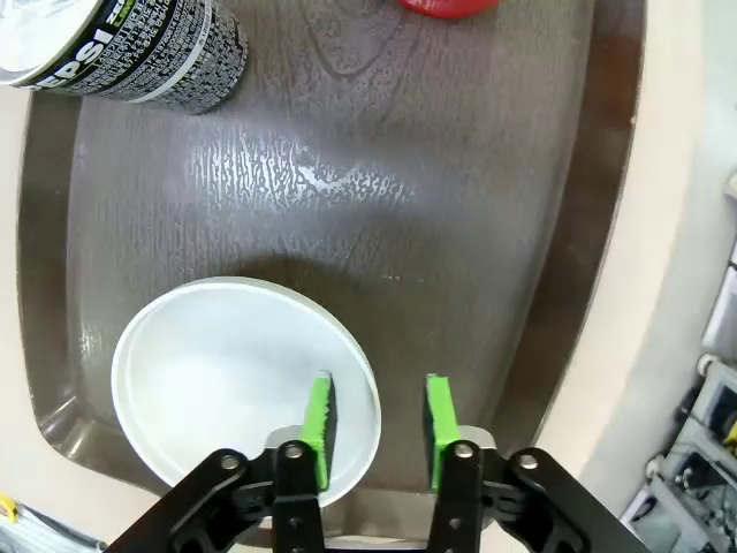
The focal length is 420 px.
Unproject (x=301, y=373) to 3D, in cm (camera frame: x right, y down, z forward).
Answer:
(-3.1, 4.0, 18.6)

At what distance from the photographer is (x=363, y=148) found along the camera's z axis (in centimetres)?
17.7

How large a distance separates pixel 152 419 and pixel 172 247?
0.083 metres

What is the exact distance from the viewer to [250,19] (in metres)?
0.158

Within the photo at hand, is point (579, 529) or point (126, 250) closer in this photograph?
point (579, 529)

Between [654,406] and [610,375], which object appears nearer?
[610,375]

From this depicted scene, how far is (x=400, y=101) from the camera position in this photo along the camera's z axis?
0.172 m

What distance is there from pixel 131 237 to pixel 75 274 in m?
0.045

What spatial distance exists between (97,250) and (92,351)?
61 millimetres

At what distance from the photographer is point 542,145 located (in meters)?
0.181

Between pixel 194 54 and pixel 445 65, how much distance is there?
11.0 cm

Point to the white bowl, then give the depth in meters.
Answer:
(230,387), 0.188 meters

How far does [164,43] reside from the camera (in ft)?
0.291

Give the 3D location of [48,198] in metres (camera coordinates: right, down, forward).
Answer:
(-0.165, -0.044, 0.166)

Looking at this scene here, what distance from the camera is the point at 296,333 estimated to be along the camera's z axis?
17.7 centimetres

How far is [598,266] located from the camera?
0.567 ft

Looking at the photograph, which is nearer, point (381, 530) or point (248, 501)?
point (248, 501)

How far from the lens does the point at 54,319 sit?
0.618 ft
